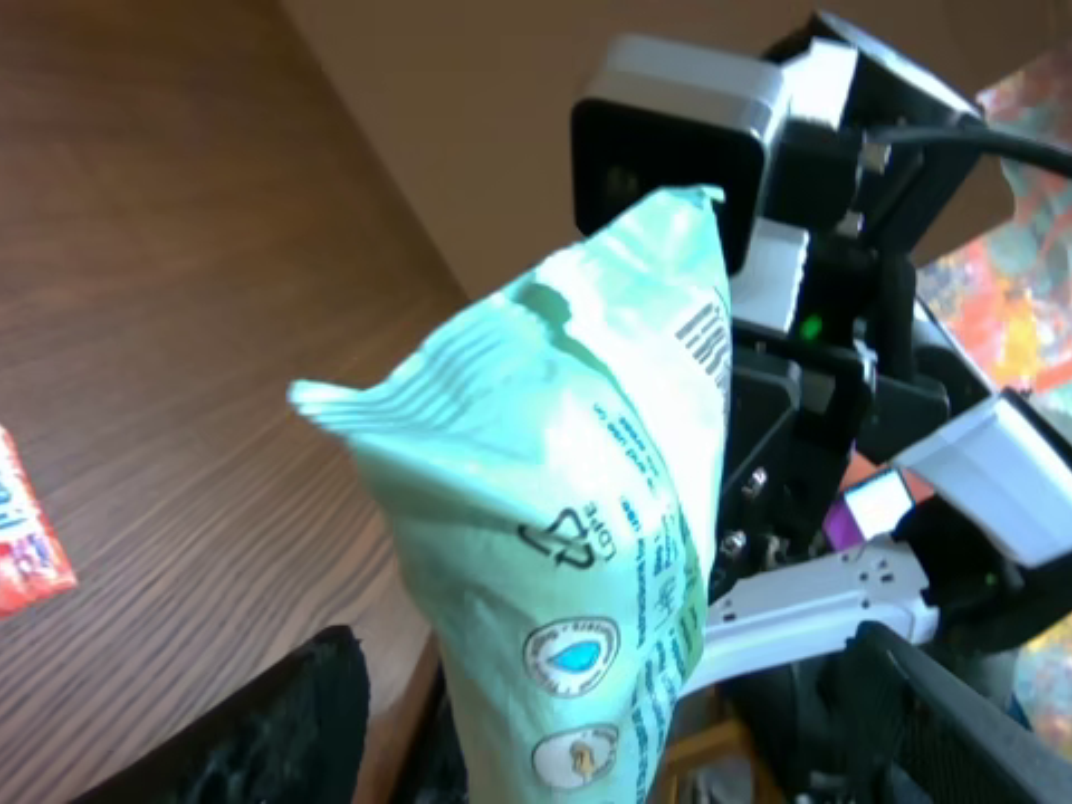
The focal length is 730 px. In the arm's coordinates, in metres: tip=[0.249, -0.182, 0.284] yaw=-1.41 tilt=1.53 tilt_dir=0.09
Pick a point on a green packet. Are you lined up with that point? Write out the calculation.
Green packet: at (534, 436)
Spot straight below the gripper: (601, 660)
Error right in the picture ≈ -0.031 m
Error up in the picture ≈ 0.005 m
Picture right, in the arm's axes = (cos(yaw), sin(yaw)) = (cos(-1.41), sin(-1.41)) = (0.160, -0.987)
Picture up, in the arm's axes = (-sin(yaw), cos(yaw)) = (0.987, 0.160)
Move = error right * picture right + error up * picture up = -0.031 * (0.160, -0.987) + 0.005 * (0.987, 0.160) = (0.000, 0.031) m
New position = tip + move = (0.249, -0.182) + (0.000, 0.031) = (0.249, -0.151) m
Length of the move = sqrt(0.000^2 + 0.031^2) = 0.031 m
Lined up (within 0.02 m)? 0.031 >= 0.02, so no
